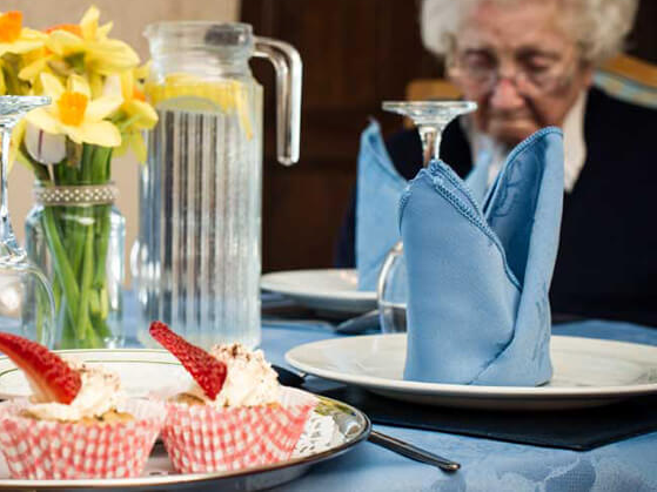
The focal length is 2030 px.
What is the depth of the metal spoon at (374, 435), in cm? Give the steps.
Opposite edges: (271, 365), (455, 472)
True size parallel to the image plane ≈ 12.9 cm
Apparent size = sqrt((455 - 271)^2 + (472 - 365)^2) = 213 px
Distance = focal length * true size / apparent size = 2030 * 12.9 / 213 = 122.9 cm
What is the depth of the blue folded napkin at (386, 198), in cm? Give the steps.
Opposite edges: (374, 121), (374, 290)
True size parallel to the image plane ≈ 16.1 cm
Apparent size = 290 - 121 = 169 px
Distance = focal length * true size / apparent size = 2030 * 16.1 / 169 = 193.4 cm
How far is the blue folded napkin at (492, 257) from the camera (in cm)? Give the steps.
Opposite edges: (542, 129), (542, 385)
True size parallel to the image plane ≈ 17.6 cm
Apparent size = 385 - 129 = 256 px
Distance = focal length * true size / apparent size = 2030 * 17.6 / 256 = 139.6 cm
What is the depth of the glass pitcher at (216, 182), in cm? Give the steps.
Opposite edges: (228, 22), (207, 347)
True size parallel to the image plane ≈ 25.8 cm
Apparent size = sqrt((228 - 207)^2 + (347 - 22)^2) = 326 px
Distance = focal length * true size / apparent size = 2030 * 25.8 / 326 = 160.7 cm
